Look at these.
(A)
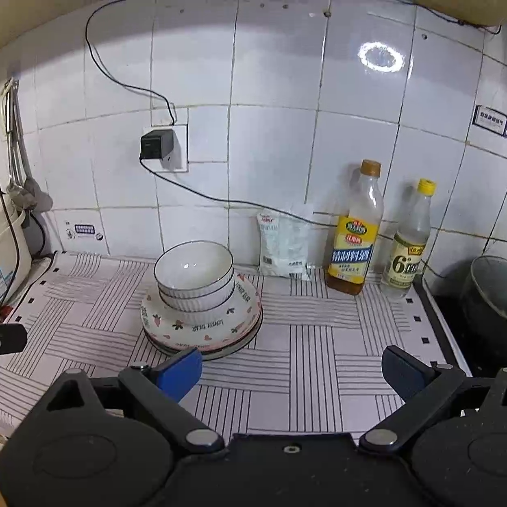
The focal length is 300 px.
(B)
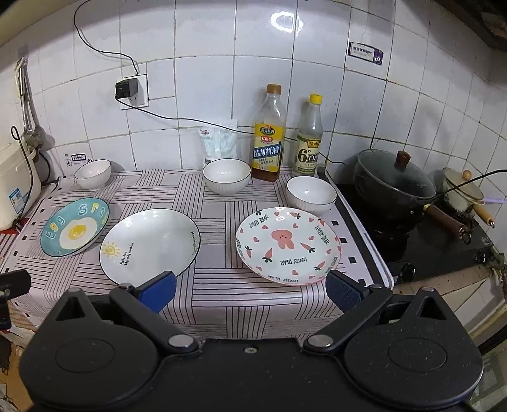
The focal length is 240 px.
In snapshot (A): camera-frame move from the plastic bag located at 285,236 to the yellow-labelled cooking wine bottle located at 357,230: 12.8 cm to the right, 0.4 cm up and 4.7 cm back
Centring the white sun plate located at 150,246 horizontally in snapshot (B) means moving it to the right.
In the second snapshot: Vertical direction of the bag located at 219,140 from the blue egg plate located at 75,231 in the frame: up
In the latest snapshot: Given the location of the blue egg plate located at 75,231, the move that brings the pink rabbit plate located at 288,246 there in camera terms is 49.3 cm to the left, 2.5 cm up and 1.0 cm back.
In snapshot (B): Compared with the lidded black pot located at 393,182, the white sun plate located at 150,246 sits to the left in the photo.
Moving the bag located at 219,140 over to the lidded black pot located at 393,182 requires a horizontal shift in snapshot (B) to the right.
